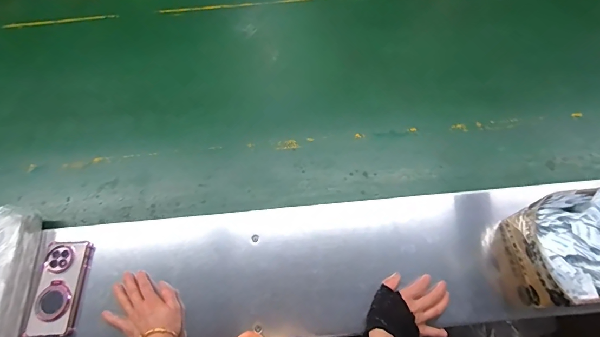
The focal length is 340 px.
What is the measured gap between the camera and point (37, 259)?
0.640 m

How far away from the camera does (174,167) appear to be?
0.741m

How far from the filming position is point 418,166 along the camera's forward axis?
72.5 centimetres

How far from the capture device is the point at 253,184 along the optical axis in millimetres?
729

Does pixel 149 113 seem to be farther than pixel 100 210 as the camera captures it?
Yes

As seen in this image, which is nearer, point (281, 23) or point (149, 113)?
point (149, 113)

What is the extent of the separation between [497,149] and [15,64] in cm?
120.6

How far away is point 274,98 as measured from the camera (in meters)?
0.814

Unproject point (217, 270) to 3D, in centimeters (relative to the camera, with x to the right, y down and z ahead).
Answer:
(-15.4, 19.1, 63.3)

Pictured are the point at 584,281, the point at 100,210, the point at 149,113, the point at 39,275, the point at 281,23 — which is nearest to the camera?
the point at 584,281

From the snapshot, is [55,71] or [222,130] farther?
[55,71]

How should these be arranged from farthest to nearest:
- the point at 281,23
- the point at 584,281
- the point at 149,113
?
the point at 281,23 > the point at 149,113 > the point at 584,281

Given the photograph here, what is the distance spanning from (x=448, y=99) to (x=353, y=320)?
0.537m

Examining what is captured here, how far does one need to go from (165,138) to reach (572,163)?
0.892 m

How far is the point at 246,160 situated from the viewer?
2.463 ft

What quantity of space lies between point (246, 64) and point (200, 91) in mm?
132

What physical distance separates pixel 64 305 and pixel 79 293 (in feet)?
0.092

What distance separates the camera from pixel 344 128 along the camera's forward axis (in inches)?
30.66

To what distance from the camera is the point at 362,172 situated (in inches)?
28.88

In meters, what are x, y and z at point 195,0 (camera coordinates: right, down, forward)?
(-0.303, -0.489, 0.971)

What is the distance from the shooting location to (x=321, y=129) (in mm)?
777

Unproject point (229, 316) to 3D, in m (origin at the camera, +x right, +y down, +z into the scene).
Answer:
(-0.123, 0.259, 0.597)

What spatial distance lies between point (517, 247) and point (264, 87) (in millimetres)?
623
